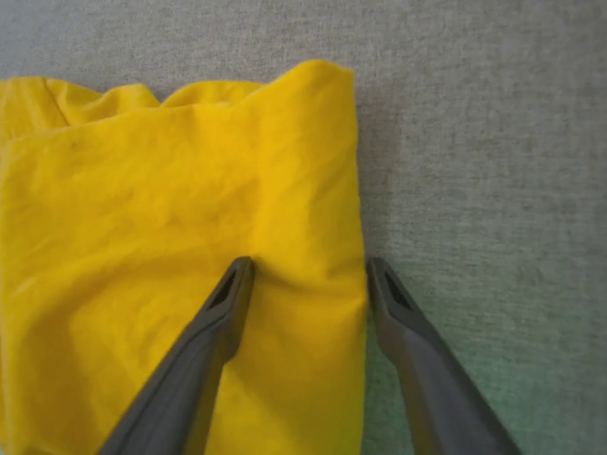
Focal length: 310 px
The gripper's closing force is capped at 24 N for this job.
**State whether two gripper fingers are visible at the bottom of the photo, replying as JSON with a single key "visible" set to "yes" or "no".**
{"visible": "yes"}

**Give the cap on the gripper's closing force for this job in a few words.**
24 N

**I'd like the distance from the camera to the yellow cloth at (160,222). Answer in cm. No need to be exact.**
11

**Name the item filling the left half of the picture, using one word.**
Cloth

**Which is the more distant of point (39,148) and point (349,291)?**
point (39,148)

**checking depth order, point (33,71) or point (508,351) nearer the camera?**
point (508,351)

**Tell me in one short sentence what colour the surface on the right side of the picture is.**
The surface on the right is grey.

